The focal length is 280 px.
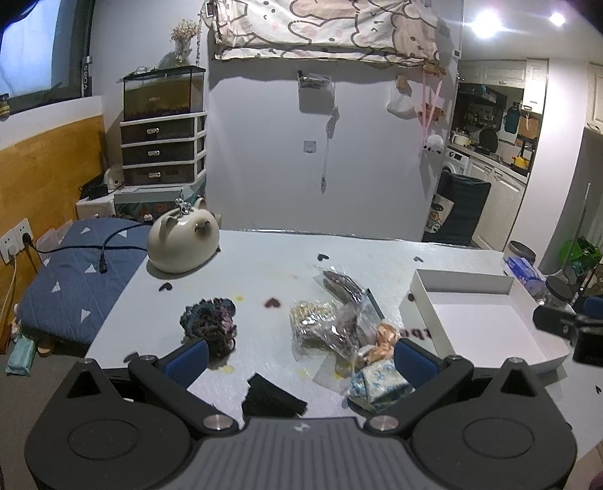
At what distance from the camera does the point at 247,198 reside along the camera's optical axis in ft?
4.33

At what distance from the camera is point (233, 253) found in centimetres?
64.5

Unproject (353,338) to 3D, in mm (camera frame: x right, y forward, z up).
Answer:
(79, 408, -95)

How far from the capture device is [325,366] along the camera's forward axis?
0.41 m

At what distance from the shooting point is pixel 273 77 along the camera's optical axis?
3.220 feet

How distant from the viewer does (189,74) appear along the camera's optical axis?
0.80 metres

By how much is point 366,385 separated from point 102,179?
4.527ft

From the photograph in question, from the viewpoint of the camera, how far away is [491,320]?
51.4 centimetres

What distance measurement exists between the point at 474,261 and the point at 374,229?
0.75 meters

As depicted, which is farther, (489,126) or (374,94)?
(489,126)

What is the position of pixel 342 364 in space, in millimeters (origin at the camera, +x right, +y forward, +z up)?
(65, 418, -139)

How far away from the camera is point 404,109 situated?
3.496 ft

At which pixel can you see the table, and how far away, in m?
[264, 260], 0.632 m

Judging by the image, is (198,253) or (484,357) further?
(198,253)

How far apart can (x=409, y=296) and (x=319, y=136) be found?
35.62 inches

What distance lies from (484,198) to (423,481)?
1795 millimetres

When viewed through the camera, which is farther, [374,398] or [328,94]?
[328,94]

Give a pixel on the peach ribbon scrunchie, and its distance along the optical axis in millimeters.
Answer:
(383, 337), 429 millimeters

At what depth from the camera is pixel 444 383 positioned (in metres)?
0.07
